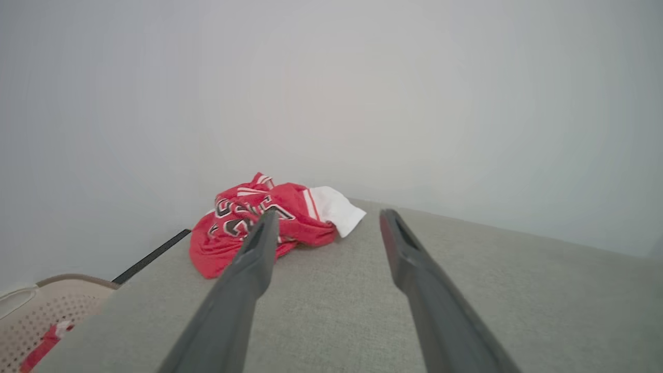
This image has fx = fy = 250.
Kindly provide the distance between point (x=109, y=145) and point (x=559, y=262). I need it in inches. Return JSON.
Answer: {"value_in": 41.1}
which is deeper point (x=109, y=145) or point (x=333, y=66)
Return JSON.
Answer: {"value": "point (x=109, y=145)"}
depth of point (x=598, y=253)
I need it in inches. Return JSON.
Answer: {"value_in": 16.0}
the depth at point (x=356, y=259) in inches? Return JSON.
Answer: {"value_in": 13.5}
Can you tell how far point (x=313, y=352) is from the camera in inches? Return JSON.
Answer: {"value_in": 9.1}
Depth reading at point (x=559, y=262) in inches? Return JSON.
Answer: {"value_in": 14.5}
Is the camera more than 10 in away from point (x=560, y=215)? Return JSON.
Answer: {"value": true}
